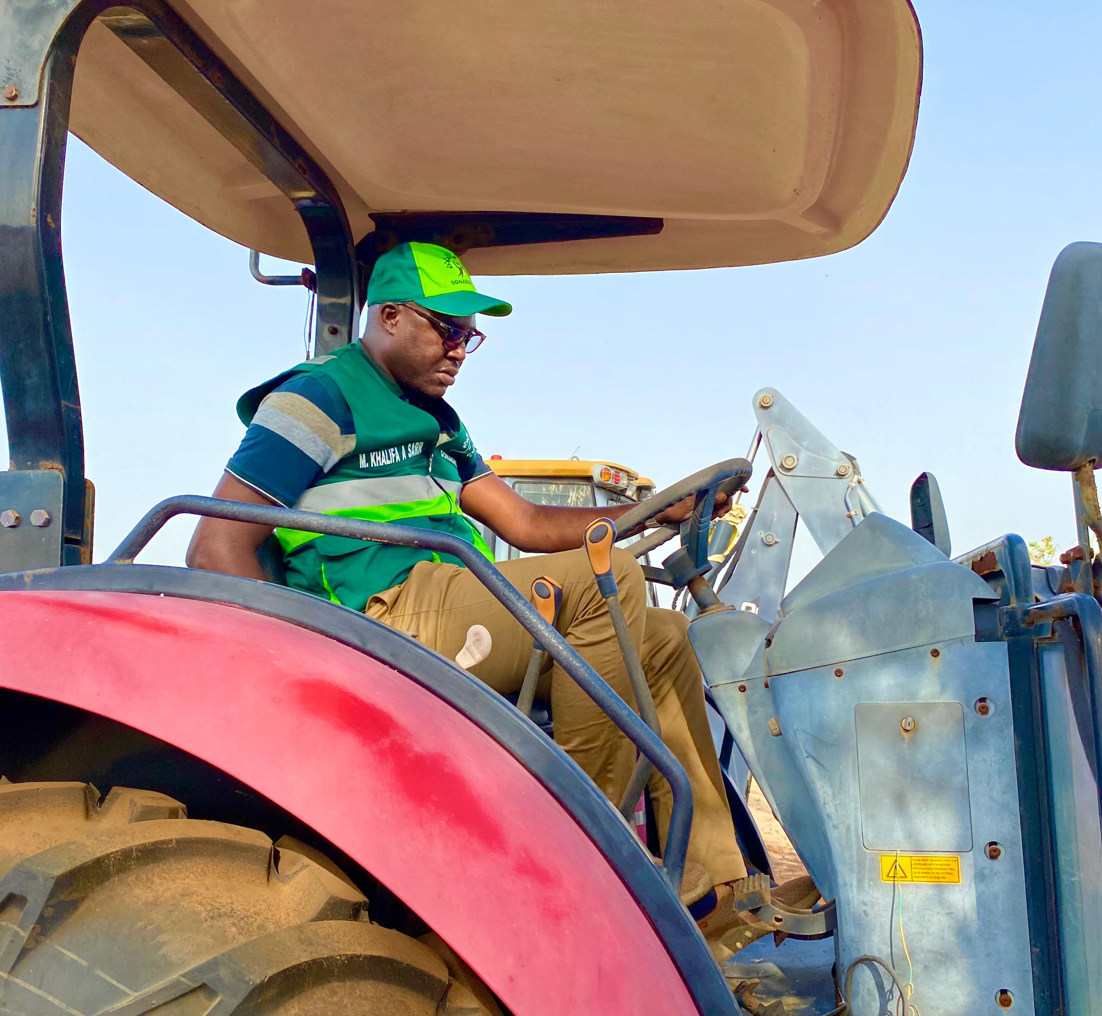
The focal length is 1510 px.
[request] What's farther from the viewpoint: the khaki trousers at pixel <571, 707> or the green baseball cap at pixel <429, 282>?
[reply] green baseball cap
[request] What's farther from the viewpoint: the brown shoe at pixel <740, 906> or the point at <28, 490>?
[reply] brown shoe at pixel <740, 906>
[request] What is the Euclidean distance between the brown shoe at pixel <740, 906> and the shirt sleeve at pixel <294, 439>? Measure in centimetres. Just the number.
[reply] 107.5
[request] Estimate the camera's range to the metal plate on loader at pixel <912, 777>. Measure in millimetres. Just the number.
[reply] 2233
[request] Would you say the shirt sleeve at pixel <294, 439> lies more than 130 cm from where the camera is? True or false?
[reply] true
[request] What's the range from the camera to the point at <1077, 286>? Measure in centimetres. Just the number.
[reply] 205.0
